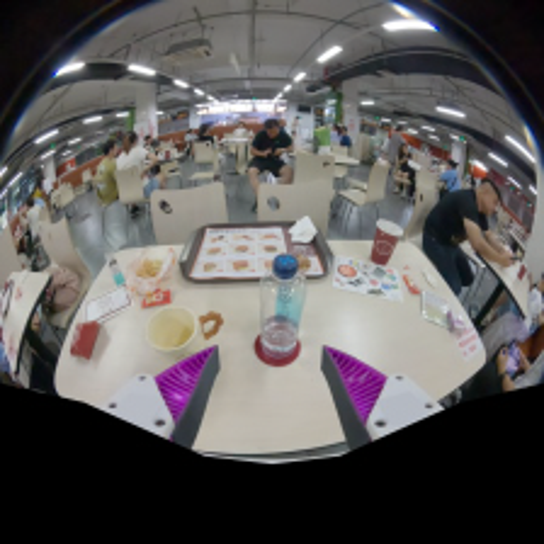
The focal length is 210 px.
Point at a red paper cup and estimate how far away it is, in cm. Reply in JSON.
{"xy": [387, 239], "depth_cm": 55.1}
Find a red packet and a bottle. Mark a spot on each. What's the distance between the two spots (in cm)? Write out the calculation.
Red packet: pixel (159, 297), depth ≈ 47.4 cm
Bottle: pixel (282, 290), depth ≈ 26.5 cm
Gap across the image ≈ 30.1 cm
Depth gap = 47.4 - 26.5 = 20.9 cm
Total distance = √(gap across the image² + depth gap²) = √(30.1² + 20.9²) = 36.6 cm
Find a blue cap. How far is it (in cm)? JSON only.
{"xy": [285, 268], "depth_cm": 26.0}
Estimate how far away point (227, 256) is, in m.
0.612
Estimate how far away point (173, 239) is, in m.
0.881
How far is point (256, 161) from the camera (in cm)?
241.6
